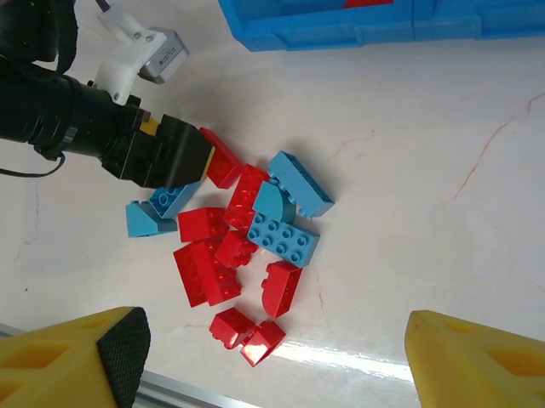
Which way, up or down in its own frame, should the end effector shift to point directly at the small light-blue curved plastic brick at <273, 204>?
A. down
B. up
A
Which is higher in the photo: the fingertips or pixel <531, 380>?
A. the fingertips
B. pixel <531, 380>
A
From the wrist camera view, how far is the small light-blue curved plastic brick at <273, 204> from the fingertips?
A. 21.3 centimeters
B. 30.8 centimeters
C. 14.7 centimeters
A
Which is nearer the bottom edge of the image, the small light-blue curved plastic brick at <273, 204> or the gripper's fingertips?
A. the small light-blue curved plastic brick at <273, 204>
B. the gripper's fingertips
B
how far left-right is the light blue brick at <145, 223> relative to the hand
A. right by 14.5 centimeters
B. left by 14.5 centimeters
B
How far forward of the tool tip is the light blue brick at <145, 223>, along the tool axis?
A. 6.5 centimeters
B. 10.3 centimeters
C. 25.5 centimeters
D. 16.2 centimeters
C
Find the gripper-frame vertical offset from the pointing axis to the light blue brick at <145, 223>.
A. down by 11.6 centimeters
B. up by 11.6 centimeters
A
